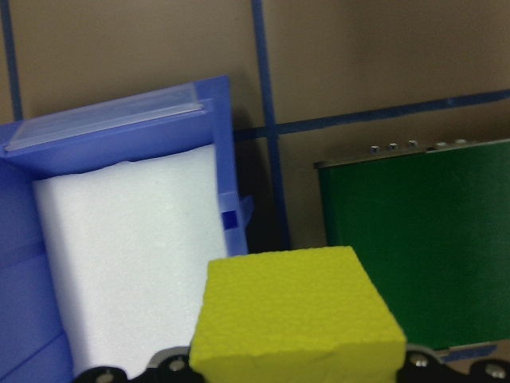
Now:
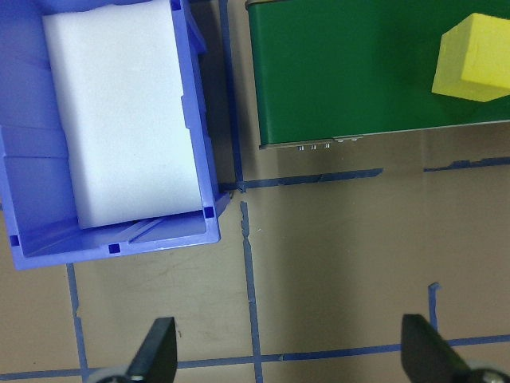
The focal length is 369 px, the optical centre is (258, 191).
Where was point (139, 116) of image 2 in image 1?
[168, 310]
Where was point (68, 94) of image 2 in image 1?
[70, 283]
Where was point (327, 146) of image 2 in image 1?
hidden
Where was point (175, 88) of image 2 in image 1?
hidden
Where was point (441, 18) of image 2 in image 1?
out of view
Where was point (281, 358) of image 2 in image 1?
out of view
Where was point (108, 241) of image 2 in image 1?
out of view
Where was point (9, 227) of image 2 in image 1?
out of view
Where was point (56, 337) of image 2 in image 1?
out of view
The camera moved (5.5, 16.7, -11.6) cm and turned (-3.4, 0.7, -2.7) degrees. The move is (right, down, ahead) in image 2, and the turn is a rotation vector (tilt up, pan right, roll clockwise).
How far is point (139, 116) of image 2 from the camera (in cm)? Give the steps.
Match in image 1: (168, 310)
Lens distortion: small
Without the rotation = (168, 310) rotated by (3.4, -0.7, 2.7) degrees = (160, 282)
Shift in y = 282 − 116 = 166 px
Pixels from centre = 282 − 191 = 91 px
Depth = (focal length × move down − pixels from centre × move ahead) / shift = (369 × 16.7 − 91 × (-11.6)) / 166 = (6162.3 − (-1055.6)) / 166 = 7217.9 / 166 = 43.5 cm
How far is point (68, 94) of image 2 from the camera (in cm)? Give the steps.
Match in image 1: (70, 283)
Lens distortion: small
Without the rotation = (70, 283) rotated by (3.4, -0.7, 2.7) degrees = (63, 252)
Shift in y = 252 − 94 = 158 px
Pixels from centre = 252 − 191 = 61 px
Depth = (focal length × move down − pixels from centre × move ahead) / shift = (369 × 16.7 − 61 × (-11.6)) / 158 = (6162.3 − (-707.6)) / 158 = 6869.9 / 158 = 43.5 cm
